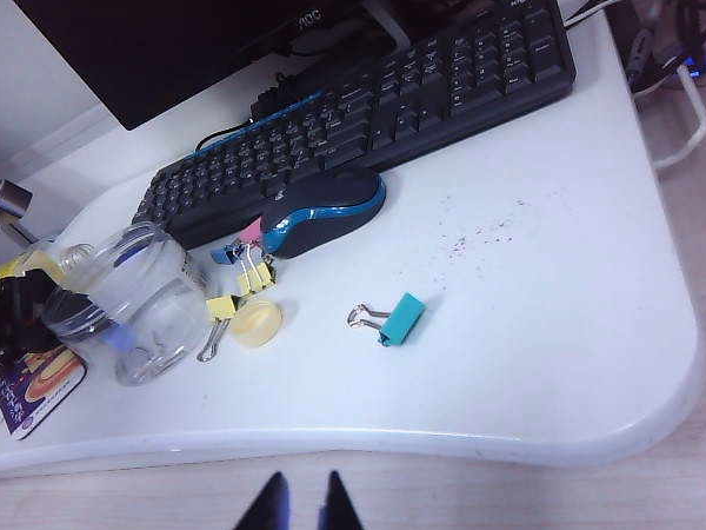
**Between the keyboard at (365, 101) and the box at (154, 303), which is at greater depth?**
the keyboard

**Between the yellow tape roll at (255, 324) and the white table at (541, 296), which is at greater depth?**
the yellow tape roll

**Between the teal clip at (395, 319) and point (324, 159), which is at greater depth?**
point (324, 159)

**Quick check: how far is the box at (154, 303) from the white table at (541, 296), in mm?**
246 mm

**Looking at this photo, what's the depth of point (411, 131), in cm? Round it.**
38 cm

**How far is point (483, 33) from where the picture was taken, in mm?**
415 mm

